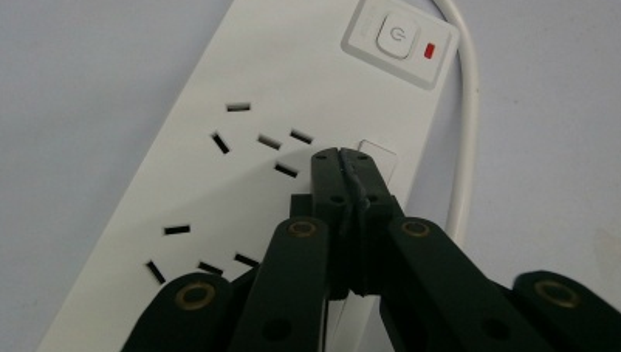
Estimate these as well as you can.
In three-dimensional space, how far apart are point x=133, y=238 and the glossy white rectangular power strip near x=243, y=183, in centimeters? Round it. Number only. 4
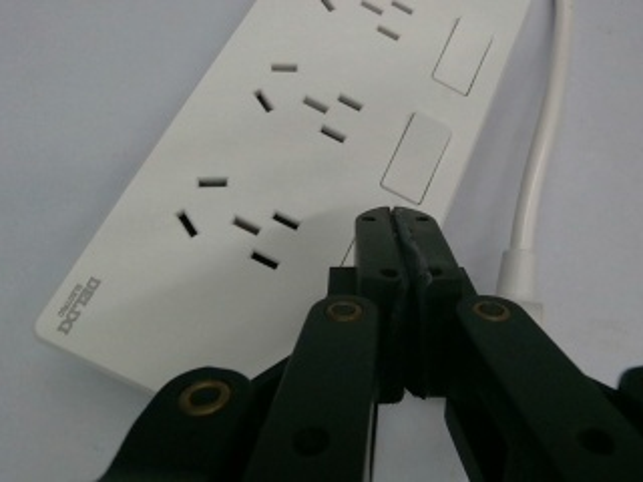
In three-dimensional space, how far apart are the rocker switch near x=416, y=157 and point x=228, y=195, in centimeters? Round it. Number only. 6
